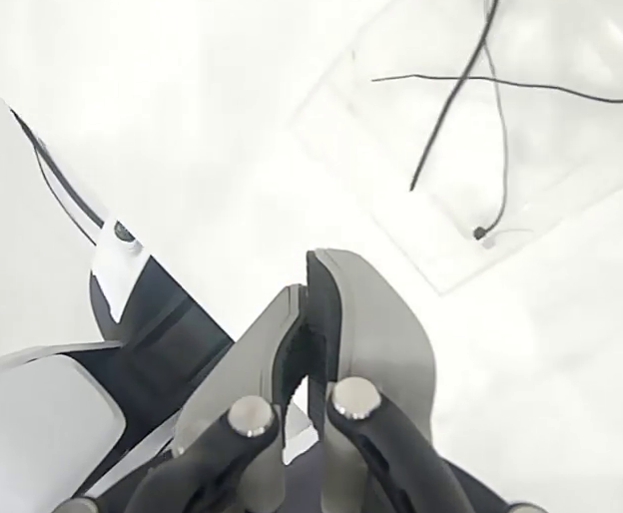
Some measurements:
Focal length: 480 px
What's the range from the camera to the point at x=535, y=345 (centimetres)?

Approx. 22.1 cm

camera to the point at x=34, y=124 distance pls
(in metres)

Approx. 0.332 m

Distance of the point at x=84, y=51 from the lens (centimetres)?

Approx. 27.8 cm

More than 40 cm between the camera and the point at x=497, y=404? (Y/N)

N

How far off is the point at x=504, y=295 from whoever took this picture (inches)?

Approx. 8.6 in

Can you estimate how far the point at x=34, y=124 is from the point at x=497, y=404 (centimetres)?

Approx. 35.5 cm

